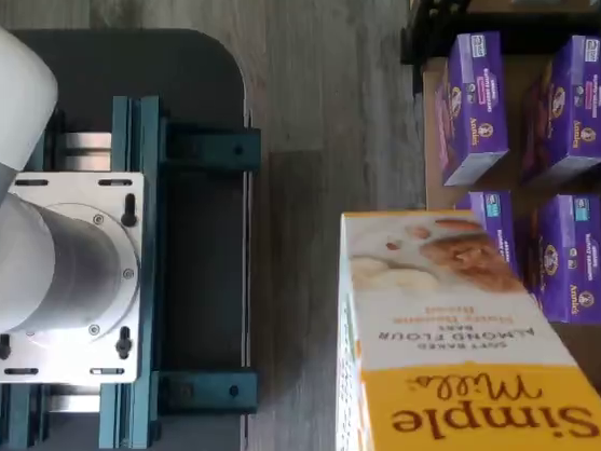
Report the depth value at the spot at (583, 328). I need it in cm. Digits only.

89.0

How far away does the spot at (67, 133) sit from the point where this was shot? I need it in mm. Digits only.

676

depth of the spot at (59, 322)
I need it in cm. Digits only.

50.3

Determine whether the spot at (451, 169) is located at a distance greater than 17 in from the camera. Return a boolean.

True

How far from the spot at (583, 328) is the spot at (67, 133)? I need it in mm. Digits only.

702

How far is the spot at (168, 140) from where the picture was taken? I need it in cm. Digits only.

64.5

